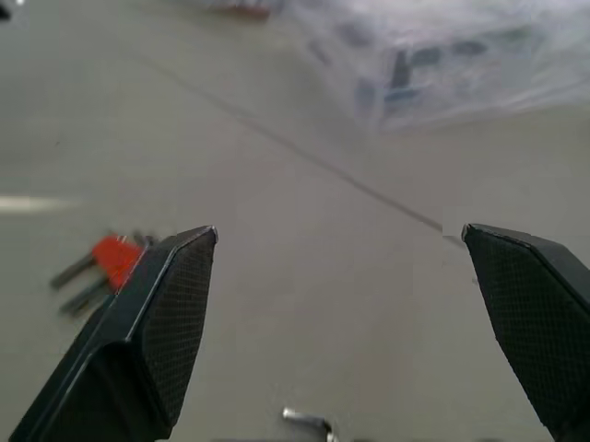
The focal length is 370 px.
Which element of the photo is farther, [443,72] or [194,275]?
[443,72]

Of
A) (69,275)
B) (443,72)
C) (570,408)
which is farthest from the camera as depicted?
(443,72)

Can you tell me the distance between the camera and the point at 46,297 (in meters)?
0.215

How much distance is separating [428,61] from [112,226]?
310 millimetres

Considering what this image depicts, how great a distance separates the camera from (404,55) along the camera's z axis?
32.9 cm

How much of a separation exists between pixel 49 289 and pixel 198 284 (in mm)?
184

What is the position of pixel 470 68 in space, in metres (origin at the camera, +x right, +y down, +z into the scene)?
(0.182, -0.153, 0.361)

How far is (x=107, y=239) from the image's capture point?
0.240 metres

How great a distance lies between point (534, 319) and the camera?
7.2cm

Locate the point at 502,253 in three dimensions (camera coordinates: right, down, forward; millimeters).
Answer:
(49, 8, 83)

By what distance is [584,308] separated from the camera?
0.060 m

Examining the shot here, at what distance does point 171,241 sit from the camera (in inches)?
3.36

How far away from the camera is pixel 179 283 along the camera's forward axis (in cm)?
7.4

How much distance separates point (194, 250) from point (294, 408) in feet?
0.335

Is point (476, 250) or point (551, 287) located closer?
point (551, 287)

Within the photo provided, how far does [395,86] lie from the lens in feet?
1.136

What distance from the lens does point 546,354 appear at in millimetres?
68

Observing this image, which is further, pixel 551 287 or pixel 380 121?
pixel 380 121

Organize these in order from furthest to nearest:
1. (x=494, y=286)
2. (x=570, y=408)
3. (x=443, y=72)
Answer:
(x=443, y=72) → (x=494, y=286) → (x=570, y=408)

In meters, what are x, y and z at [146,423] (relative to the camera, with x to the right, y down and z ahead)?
(-0.026, 0.037, 0.065)

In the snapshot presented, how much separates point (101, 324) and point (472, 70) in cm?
40.8

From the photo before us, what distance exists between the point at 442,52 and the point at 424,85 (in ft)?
0.103
